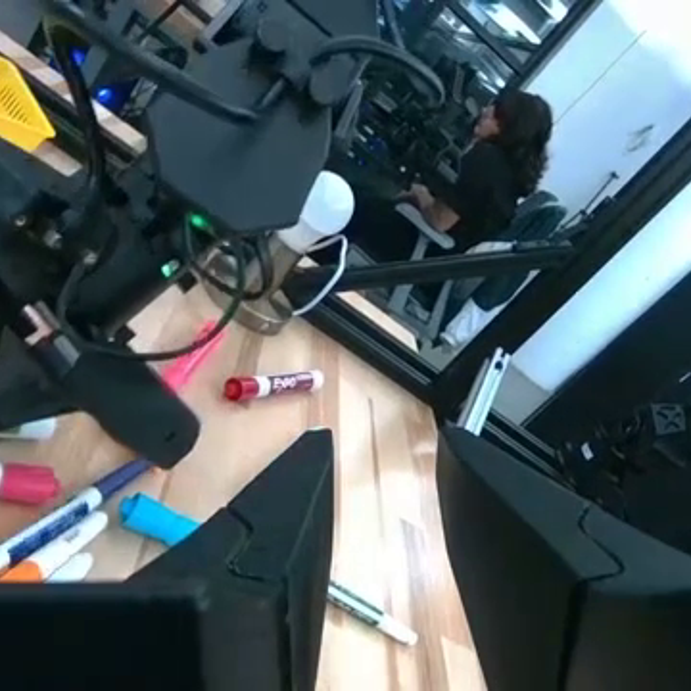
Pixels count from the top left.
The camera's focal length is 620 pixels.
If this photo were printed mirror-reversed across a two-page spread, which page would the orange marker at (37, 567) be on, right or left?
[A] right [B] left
[A] right

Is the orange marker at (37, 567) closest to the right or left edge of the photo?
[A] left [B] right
[A] left

